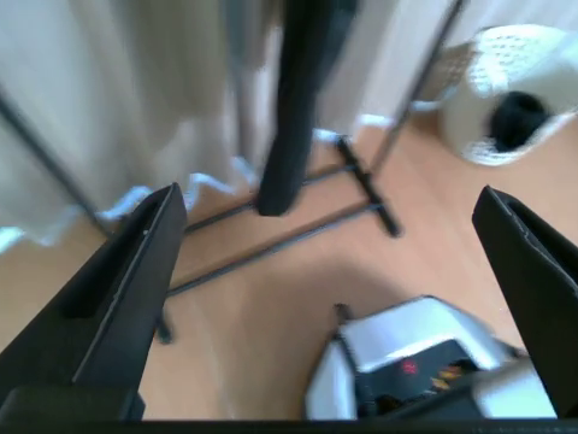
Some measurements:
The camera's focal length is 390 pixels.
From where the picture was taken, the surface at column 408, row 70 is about 117.8 cm away.
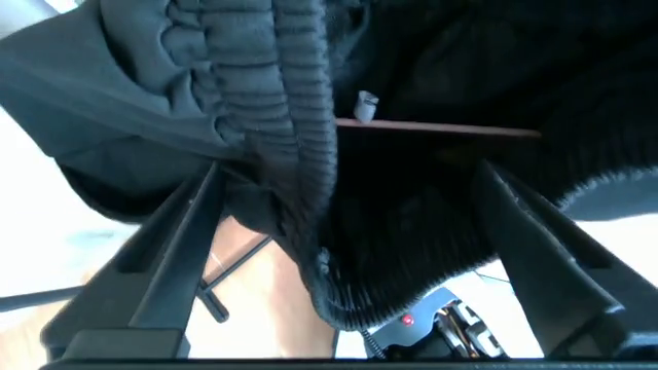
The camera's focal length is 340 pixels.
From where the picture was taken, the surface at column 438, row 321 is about 93.2 cm away.
